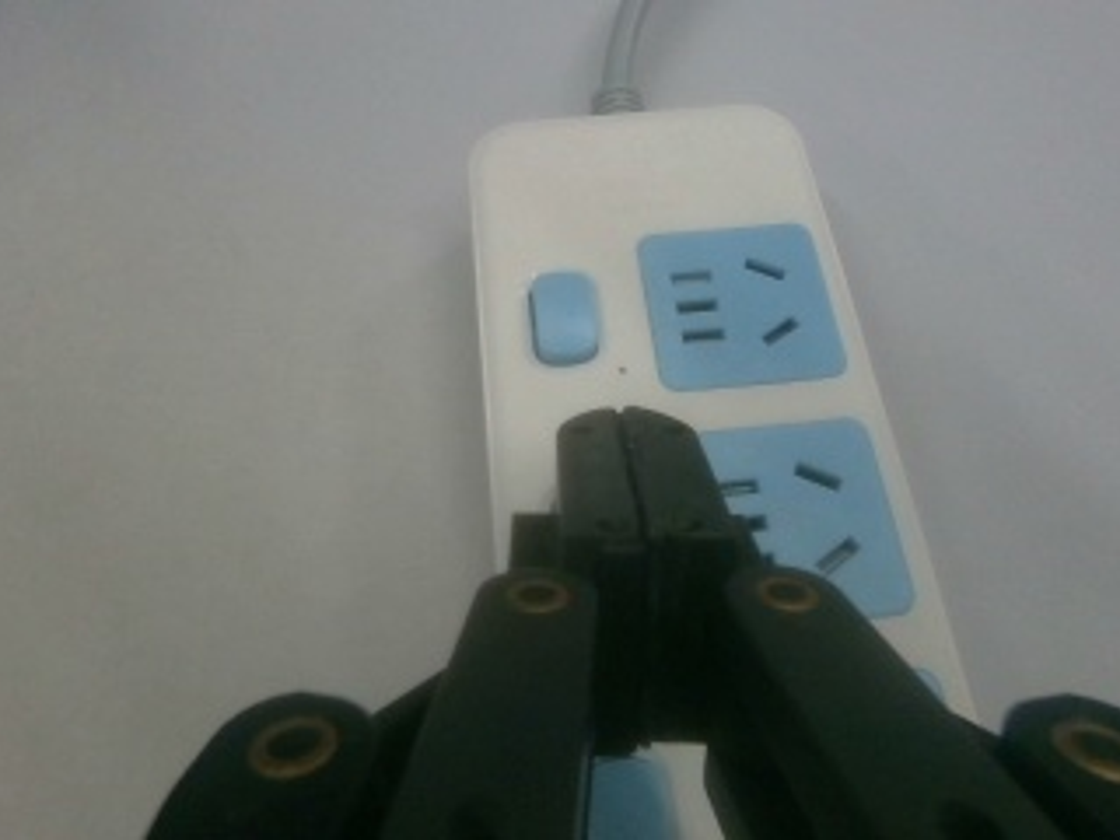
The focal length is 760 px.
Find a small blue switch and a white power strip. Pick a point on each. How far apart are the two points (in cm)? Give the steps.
Small blue switch: pixel (561, 299), depth: about 14.2 cm
White power strip: pixel (663, 281), depth: about 14.5 cm
Difference across the image: about 2.0 cm
Depth difference = 14.5 - 14.2 = 0.3 cm
Straight-line distance = sqrt(difference across the image^2 + depth difference^2) = sqrt(2.0^2 + 0.3^2) = 2.0 cm
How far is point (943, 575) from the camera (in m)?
0.15
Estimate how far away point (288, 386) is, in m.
0.17
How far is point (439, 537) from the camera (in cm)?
15.6
